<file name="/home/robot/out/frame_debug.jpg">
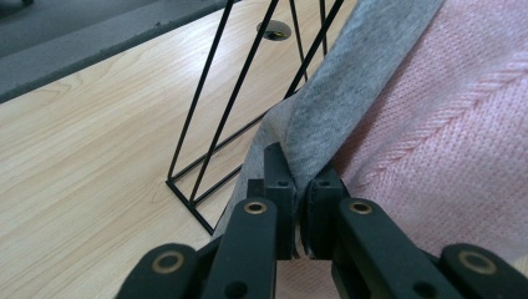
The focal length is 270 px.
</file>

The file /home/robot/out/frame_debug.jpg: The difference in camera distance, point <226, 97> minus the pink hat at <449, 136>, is 22 cm.
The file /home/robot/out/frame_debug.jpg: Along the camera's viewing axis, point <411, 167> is 8 cm out.
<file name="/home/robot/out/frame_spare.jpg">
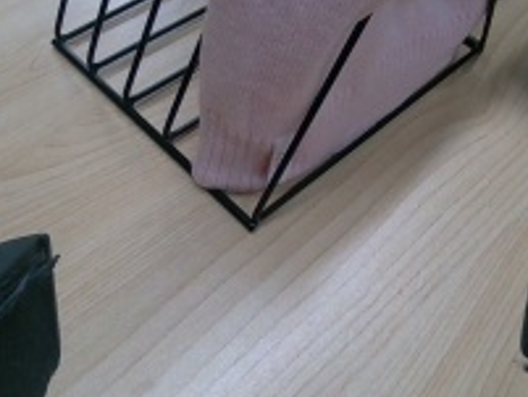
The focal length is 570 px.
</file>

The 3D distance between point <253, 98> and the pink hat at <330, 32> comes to 4 cm.
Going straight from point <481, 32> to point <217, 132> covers 20 cm.
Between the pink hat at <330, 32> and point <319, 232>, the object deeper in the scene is point <319, 232>.
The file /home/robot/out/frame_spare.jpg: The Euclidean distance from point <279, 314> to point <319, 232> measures 5 cm.
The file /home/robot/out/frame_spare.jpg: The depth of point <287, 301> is 24 cm.
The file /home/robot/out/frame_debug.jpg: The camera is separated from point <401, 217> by 8 cm.
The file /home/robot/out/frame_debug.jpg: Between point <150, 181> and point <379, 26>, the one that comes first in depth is point <379, 26>.
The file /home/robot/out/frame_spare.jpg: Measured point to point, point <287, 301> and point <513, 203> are 13 cm apart.
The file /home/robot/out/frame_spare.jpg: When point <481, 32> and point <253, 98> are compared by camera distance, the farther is point <481, 32>.
